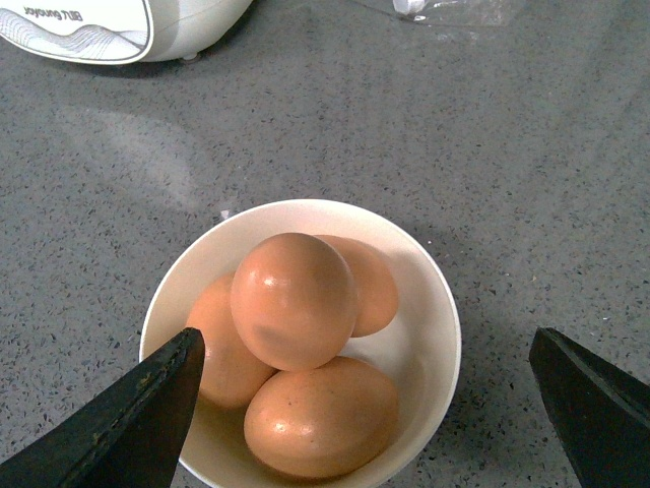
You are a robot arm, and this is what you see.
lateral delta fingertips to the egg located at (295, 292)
left 0.7 inches
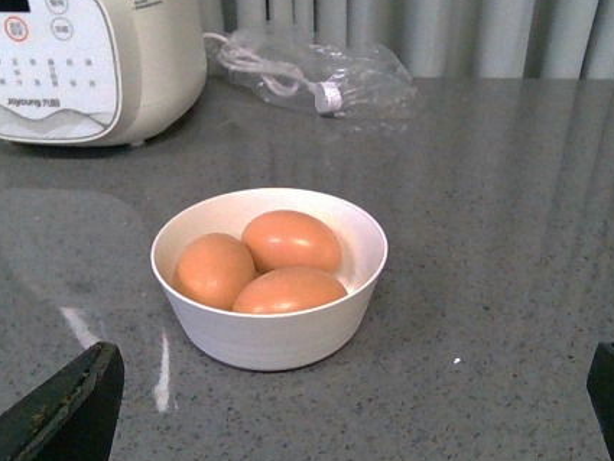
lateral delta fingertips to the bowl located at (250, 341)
left 1.2 inches
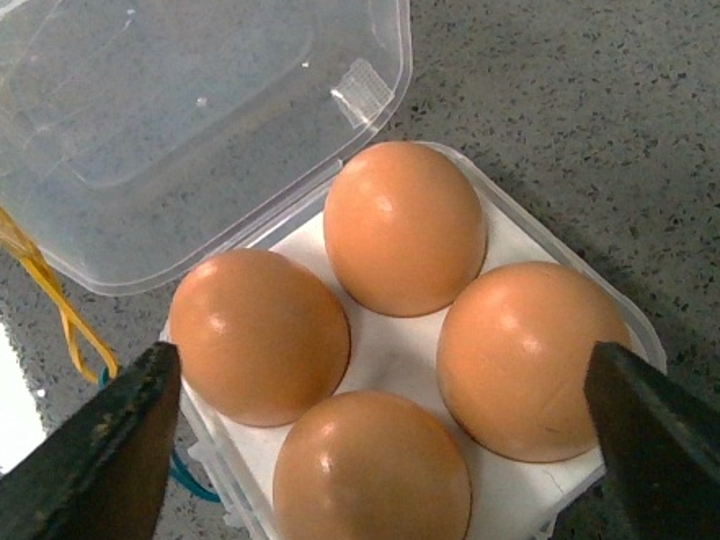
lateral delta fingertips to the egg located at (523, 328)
right 1.2 inches
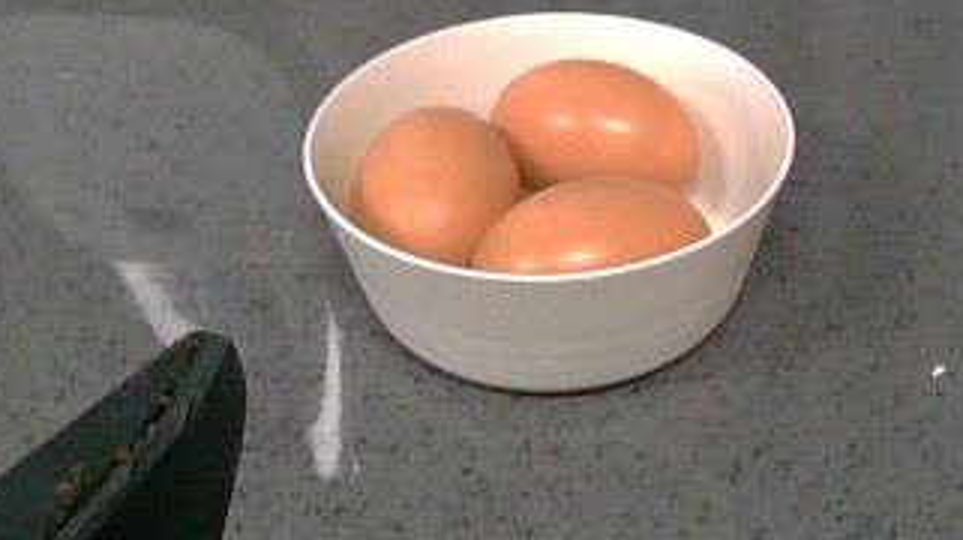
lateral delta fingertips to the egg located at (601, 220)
left 0.4 inches
